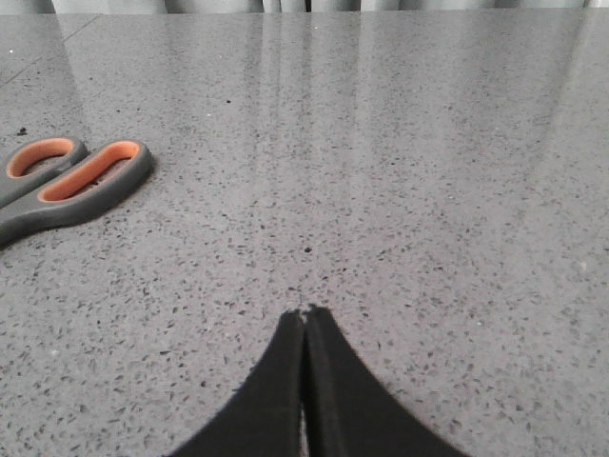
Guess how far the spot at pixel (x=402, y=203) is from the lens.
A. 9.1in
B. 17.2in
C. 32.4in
A.

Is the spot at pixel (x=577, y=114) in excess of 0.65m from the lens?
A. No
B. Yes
A.

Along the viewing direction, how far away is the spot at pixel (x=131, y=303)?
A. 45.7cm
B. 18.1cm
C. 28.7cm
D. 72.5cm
B.

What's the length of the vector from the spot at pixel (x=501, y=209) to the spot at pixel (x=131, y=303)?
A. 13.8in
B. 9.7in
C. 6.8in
C.

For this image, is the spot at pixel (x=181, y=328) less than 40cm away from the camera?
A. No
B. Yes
B.

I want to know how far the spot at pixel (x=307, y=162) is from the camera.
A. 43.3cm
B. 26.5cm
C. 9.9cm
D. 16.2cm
B.

